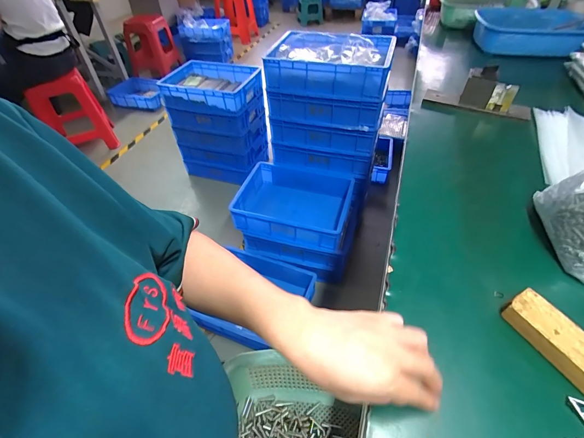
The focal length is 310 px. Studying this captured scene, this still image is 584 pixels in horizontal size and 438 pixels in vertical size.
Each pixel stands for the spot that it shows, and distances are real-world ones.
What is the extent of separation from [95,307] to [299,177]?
1.118 m

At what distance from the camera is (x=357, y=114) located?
1.024 metres

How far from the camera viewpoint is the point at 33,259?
0.524ft

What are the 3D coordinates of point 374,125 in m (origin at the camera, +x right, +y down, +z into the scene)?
(0.278, -0.312, 1.043)

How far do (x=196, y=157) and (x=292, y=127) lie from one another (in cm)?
67.5

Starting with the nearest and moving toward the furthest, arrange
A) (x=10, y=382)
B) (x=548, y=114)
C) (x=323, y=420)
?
(x=10, y=382) → (x=323, y=420) → (x=548, y=114)

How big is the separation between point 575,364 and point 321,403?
0.280 meters

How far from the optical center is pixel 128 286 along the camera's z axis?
18.4 centimetres

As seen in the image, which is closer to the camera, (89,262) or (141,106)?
(89,262)

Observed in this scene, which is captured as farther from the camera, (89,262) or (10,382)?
(89,262)

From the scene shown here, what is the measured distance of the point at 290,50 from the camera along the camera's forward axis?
111.2 cm

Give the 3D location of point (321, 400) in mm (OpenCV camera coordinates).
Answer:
(40, 243, 417)

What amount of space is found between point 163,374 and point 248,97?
1415 mm

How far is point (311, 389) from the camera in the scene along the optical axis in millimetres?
420

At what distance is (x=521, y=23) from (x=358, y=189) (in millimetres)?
663

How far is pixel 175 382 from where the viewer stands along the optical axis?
0.177 metres

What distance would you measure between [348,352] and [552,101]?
849 millimetres

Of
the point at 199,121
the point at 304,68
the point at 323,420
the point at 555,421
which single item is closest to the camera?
the point at 555,421

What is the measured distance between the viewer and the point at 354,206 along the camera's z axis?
122.9 centimetres

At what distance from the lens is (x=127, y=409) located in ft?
0.509

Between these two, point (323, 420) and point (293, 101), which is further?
point (293, 101)

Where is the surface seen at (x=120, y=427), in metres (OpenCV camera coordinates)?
(-0.082, 0.100, 0.150)

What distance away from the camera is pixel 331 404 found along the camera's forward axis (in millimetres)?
414
